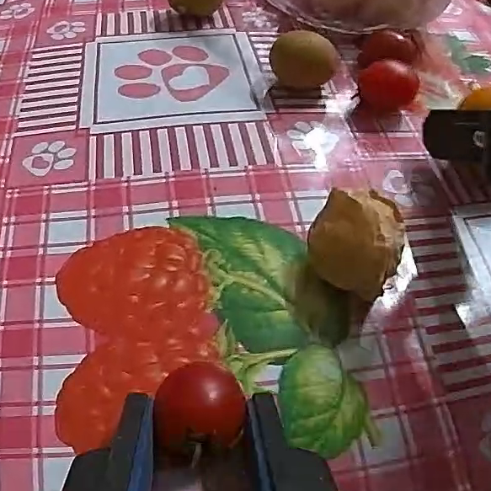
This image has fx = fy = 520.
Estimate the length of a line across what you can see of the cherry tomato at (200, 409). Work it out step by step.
Real size ≈ 2.2 cm
Edge pixels: (200, 361), (200, 456)
Size in pixels = 456 - 361 = 95 px
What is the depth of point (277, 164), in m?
0.17
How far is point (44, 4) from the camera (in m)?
0.24
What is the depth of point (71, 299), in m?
0.14
